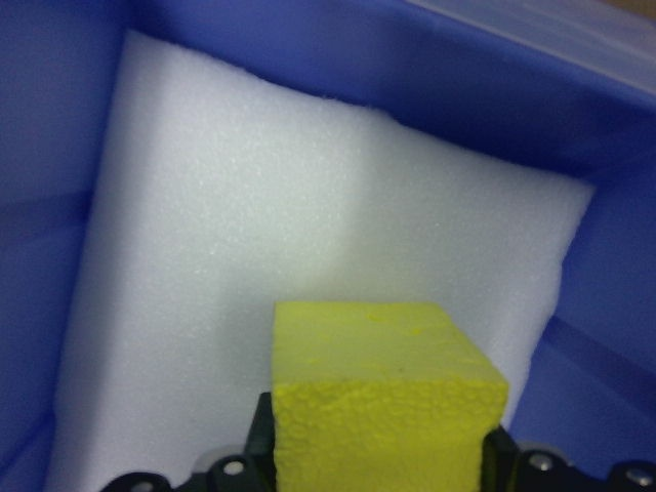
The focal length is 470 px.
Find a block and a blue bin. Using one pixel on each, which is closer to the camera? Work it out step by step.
Block: at (387, 400), depth ≈ 11.2 cm
Blue bin: at (534, 84), depth ≈ 14.0 cm
Compare the depths: 11.2 < 14.0
Answer: block
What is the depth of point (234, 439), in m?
0.186
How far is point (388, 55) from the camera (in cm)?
14.2
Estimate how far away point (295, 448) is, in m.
0.117
